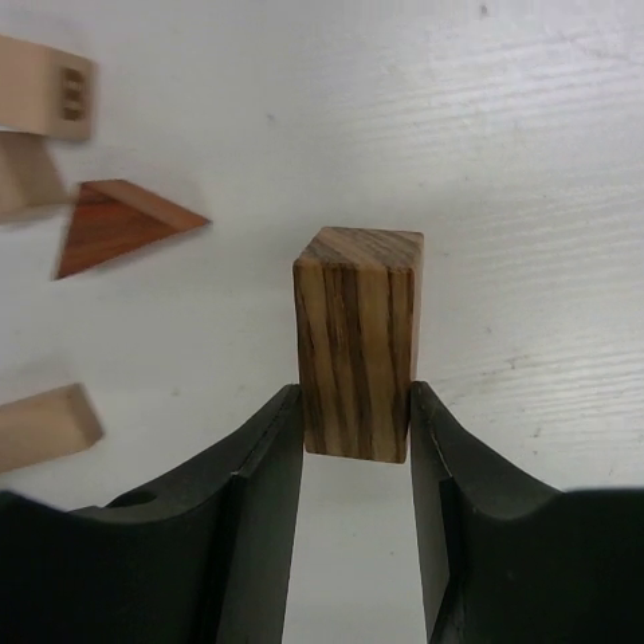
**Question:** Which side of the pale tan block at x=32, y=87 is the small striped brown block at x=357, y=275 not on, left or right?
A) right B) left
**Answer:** B)

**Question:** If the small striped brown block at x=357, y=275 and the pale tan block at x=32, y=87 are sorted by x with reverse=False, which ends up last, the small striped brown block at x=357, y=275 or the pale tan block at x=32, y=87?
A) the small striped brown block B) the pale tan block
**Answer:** A)

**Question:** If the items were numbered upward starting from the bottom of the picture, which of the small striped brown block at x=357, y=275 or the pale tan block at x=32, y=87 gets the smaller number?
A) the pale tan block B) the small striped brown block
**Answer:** B)

